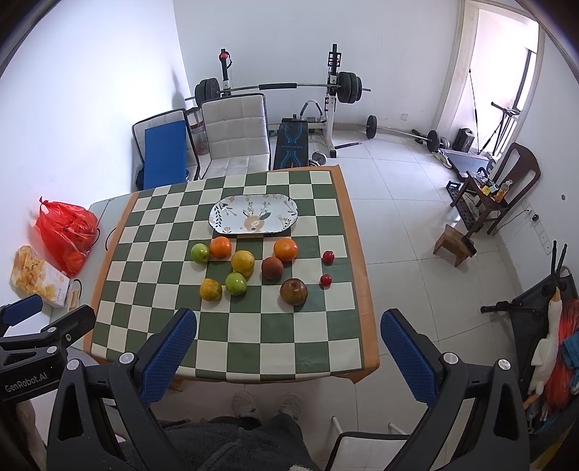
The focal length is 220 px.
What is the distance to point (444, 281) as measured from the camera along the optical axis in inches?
50.66

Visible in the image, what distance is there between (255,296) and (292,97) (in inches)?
86.87

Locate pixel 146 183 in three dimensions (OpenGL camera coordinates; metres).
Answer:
(-0.873, 0.387, -1.143)

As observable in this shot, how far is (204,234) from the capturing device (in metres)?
0.659

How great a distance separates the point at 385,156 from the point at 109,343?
8.413ft

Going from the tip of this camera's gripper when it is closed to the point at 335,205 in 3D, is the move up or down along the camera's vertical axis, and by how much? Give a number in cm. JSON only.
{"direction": "up", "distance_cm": 16.8}

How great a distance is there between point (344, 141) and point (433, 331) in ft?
6.702

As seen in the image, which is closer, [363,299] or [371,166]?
[363,299]

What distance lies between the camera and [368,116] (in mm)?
2119

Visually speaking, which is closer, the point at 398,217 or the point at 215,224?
the point at 215,224

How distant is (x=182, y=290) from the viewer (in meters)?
0.556

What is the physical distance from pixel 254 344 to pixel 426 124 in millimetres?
3122

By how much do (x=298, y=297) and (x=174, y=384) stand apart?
99.0 centimetres

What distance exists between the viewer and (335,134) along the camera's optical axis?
2313mm

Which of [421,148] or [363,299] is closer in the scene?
[363,299]

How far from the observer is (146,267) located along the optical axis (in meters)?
0.597

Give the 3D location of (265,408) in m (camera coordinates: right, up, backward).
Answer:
(-0.115, -0.831, -0.917)

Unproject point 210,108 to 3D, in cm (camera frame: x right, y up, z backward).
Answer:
(-45.9, 82.5, -109.5)

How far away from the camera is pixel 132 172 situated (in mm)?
1150

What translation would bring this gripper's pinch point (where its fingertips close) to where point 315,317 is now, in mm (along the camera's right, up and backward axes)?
(66, -135, -386)

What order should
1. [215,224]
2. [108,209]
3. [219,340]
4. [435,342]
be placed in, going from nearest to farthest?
[219,340], [215,224], [108,209], [435,342]

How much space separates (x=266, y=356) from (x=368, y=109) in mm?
2668

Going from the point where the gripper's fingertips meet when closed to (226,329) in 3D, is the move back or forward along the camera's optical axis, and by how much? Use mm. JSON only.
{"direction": "forward", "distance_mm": 372}

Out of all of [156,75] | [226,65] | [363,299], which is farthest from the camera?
[226,65]

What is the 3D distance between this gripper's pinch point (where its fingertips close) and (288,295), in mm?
379

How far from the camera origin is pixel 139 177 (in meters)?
1.196

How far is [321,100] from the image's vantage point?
1.989 metres
